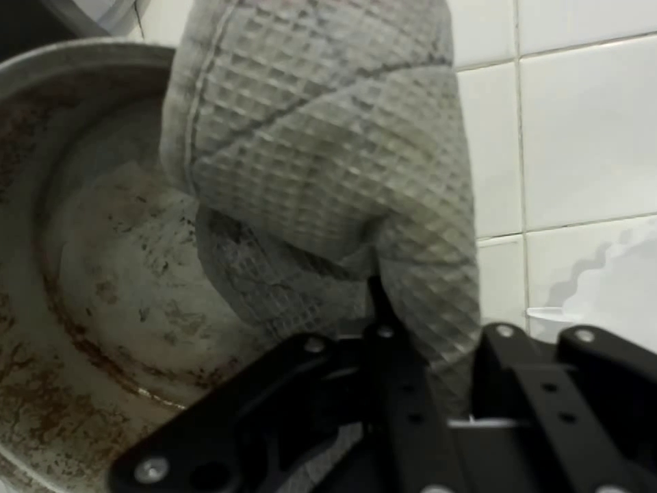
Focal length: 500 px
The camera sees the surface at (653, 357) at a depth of 11.4 centimeters.
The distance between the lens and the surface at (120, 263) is 20.4 centimeters.
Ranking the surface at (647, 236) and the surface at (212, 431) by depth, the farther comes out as the surface at (647, 236).
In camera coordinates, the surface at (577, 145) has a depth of 32.3 centimeters.
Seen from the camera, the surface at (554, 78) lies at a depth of 31.1 centimeters.
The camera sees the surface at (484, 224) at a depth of 34.2 centimeters.
